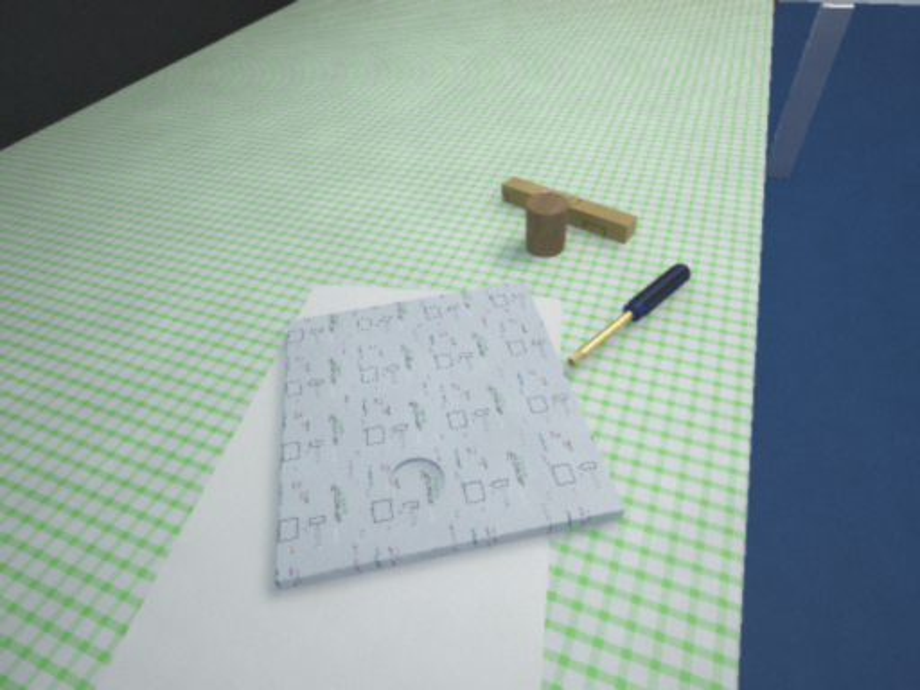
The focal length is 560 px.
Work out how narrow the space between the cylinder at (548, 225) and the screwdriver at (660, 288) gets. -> approximately 8 centimeters
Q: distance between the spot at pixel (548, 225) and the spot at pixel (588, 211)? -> approximately 6 centimeters
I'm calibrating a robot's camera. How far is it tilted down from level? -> approximately 45°
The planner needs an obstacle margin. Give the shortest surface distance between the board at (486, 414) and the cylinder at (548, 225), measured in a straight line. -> approximately 5 centimeters
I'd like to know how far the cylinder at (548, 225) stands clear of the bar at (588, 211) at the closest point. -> approximately 2 centimeters
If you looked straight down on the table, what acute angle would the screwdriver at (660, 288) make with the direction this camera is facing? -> approximately 51°
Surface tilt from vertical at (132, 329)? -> approximately 90°
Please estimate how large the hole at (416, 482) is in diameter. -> approximately 3 centimeters
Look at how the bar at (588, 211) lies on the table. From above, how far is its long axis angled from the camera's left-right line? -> approximately 39°
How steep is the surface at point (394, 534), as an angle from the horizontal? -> approximately 0°
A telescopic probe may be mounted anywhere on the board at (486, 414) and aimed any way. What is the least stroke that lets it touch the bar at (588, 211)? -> approximately 10 centimeters
